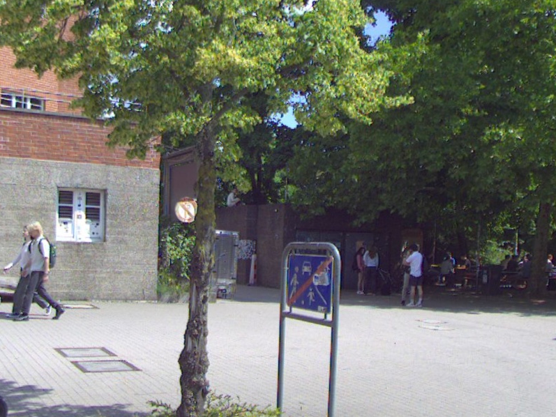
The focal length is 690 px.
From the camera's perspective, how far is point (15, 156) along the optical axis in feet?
48.8

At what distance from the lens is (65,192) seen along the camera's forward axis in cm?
1573

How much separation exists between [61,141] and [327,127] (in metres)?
10.9

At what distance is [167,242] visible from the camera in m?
17.2

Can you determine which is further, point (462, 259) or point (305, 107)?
point (462, 259)

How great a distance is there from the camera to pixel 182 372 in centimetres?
510

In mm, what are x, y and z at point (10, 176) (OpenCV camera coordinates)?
(-5928, -701, 14763)

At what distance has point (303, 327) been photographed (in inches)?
489

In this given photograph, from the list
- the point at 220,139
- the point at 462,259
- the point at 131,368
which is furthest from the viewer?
the point at 462,259

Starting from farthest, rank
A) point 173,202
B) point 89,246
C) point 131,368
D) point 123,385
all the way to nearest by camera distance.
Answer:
point 173,202, point 89,246, point 131,368, point 123,385

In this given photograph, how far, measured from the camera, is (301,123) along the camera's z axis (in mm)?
5664

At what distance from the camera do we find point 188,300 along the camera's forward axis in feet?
17.1

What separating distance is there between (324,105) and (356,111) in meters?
0.26

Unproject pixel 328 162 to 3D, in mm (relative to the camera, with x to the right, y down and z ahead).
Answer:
(1817, -1621, 26303)

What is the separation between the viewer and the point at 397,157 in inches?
795

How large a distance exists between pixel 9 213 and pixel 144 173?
330cm

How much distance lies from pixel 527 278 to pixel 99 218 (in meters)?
16.2

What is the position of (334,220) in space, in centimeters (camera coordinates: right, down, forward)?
(219, 50, 2796)

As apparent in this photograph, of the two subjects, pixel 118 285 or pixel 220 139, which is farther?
pixel 118 285

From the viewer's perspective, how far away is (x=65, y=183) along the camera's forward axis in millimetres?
15668

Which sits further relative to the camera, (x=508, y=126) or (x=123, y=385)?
(x=508, y=126)

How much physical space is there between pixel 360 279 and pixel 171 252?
32.3 feet

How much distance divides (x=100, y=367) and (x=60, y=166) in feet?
28.9
